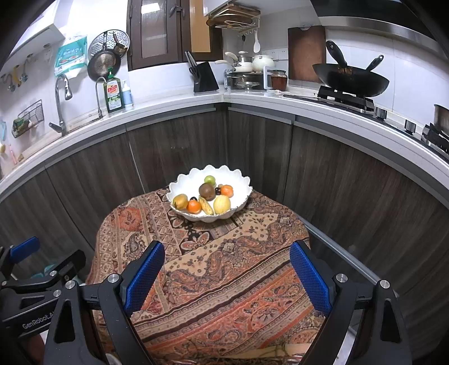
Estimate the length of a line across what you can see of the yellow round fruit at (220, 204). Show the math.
Physical size ≈ 5.2 cm
Edges: (213, 204), (230, 204)
Apparent size = 230 − 213 = 17 px
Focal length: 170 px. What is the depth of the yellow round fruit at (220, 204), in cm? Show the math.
Depth = focal length × physical size / apparent size = 170 × 5.2 / 17 = 52.0 cm
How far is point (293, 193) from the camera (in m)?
0.583
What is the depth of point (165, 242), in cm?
46.9
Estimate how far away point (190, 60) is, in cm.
90.6
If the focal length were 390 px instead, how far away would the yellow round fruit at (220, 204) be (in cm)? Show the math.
Depth = focal length × physical size / apparent size = 390 × 5.2 / 17 = 119.3 cm
